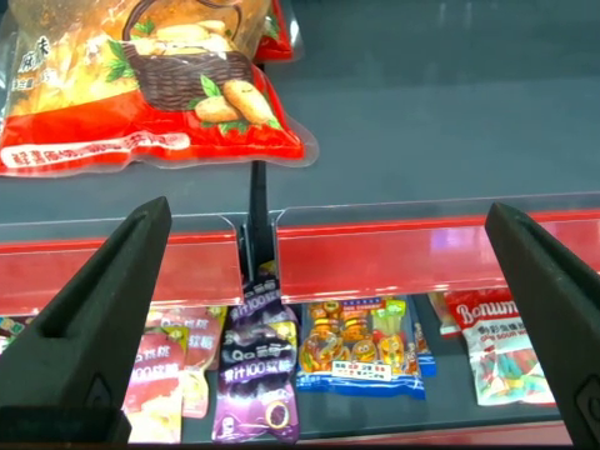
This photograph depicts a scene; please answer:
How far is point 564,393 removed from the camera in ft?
0.300

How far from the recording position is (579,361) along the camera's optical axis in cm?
8.7

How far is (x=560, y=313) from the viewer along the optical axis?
93 mm

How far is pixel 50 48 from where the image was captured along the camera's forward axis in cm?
20.1

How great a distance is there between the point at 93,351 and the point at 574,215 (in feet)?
0.641

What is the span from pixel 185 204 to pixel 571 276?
0.152 meters

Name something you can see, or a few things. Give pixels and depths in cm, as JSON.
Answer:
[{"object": "red snack bag", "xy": [138, 75], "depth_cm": 18.5}]

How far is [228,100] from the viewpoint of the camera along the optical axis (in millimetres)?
188

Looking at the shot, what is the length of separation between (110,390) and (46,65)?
0.189m

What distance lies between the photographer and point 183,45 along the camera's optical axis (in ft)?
0.589

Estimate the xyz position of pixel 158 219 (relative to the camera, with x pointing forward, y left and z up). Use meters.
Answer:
(0.117, 0.041, 0.002)

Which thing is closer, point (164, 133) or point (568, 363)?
point (568, 363)

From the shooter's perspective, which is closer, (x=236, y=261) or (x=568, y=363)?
(x=568, y=363)

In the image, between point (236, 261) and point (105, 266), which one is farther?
point (236, 261)

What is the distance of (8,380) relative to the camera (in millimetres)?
68

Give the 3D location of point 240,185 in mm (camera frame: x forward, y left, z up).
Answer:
(196, 28, 19)

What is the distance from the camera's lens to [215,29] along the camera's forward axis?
181 millimetres

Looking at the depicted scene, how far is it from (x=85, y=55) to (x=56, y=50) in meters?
0.021
